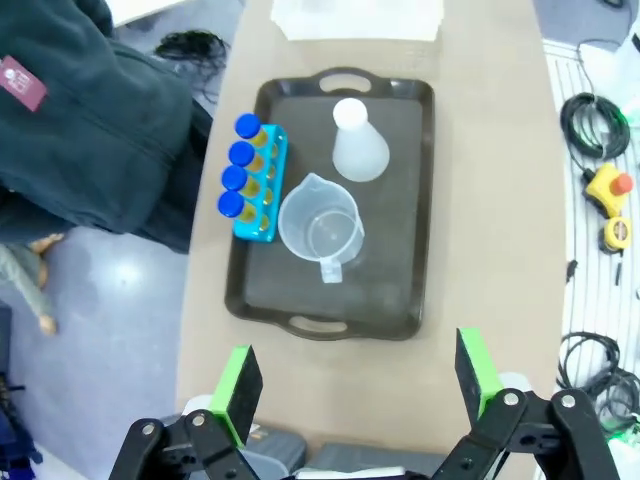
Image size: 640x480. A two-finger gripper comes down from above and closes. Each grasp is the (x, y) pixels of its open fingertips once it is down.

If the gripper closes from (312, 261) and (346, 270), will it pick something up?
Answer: Yes

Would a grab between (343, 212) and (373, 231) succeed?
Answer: No

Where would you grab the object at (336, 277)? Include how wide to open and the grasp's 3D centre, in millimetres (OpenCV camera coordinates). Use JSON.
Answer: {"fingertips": [[314, 270], [370, 228]], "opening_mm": 86, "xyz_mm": [24, 5, 450]}

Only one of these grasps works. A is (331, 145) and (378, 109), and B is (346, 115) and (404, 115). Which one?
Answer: A

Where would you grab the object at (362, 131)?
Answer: [[324, 130], [383, 126]]

